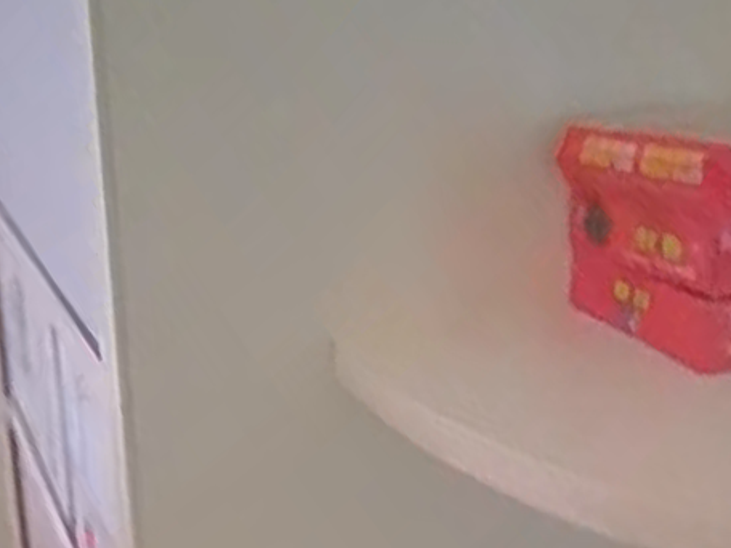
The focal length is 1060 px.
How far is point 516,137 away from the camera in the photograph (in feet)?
2.170

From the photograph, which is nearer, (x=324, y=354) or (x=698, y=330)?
(x=698, y=330)

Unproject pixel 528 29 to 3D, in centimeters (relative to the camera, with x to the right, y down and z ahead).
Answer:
(9.8, -14.7, 65.0)

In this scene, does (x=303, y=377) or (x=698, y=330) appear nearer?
(x=698, y=330)

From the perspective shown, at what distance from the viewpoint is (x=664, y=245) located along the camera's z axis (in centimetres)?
49.5

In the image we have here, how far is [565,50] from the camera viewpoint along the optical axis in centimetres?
66.9

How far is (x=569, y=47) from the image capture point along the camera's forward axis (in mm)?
670

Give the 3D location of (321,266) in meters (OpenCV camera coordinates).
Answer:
(-0.026, -0.004, 0.627)

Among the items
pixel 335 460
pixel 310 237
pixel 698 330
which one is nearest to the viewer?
pixel 698 330

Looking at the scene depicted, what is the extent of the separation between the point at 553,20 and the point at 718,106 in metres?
0.138

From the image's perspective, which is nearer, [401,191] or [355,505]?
[401,191]

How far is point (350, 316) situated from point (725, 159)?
27.4cm

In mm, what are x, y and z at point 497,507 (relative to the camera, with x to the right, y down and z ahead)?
(91, 162, 740)

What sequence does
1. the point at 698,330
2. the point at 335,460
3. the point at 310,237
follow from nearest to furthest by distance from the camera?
the point at 698,330 → the point at 310,237 → the point at 335,460

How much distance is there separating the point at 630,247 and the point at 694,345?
0.188ft

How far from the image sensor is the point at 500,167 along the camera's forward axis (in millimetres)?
666

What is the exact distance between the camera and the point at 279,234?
0.593 metres

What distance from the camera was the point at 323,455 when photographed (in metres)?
0.702

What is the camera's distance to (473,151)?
65.4 cm

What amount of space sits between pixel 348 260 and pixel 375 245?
2.1cm

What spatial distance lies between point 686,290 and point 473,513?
1.032ft

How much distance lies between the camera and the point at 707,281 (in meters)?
0.469
